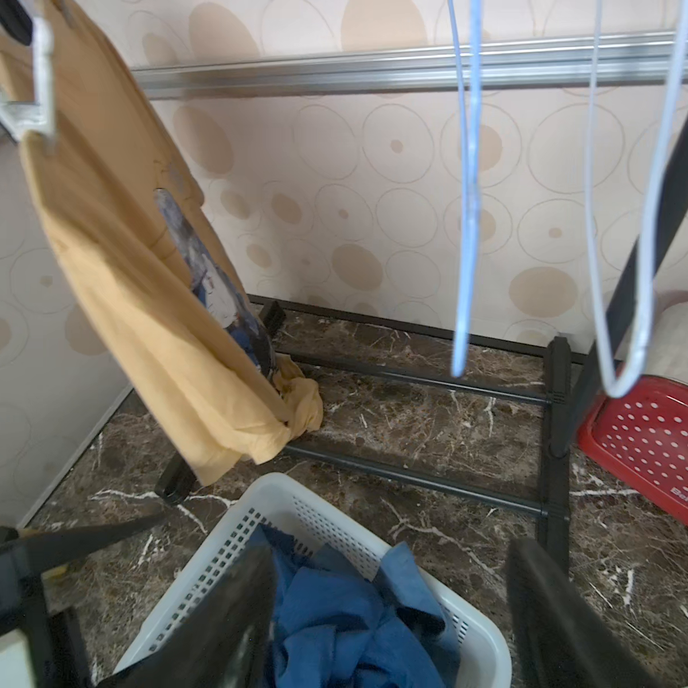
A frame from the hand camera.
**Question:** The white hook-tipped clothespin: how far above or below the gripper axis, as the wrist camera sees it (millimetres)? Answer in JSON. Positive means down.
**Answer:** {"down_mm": -96}

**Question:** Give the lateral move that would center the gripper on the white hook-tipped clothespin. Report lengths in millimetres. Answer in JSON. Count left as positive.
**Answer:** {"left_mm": 199}

